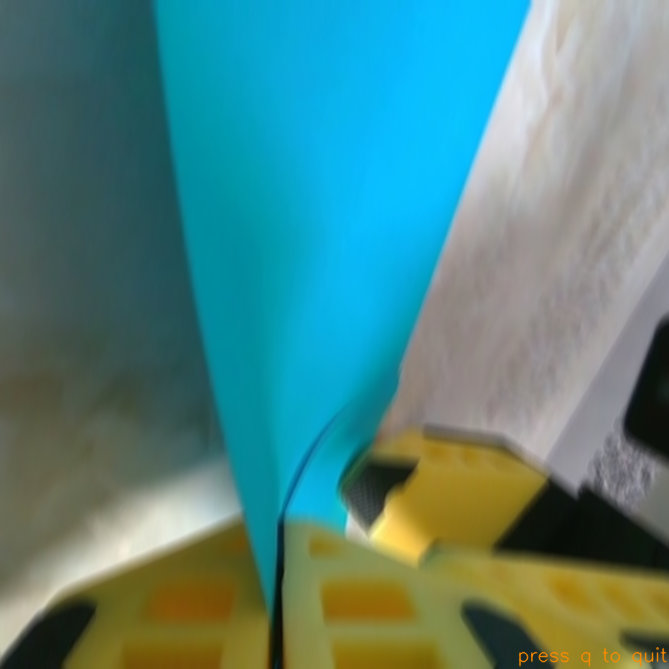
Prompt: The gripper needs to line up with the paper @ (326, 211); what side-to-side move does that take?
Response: 7 mm right

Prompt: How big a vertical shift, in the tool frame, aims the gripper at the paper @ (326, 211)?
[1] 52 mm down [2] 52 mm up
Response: [2]

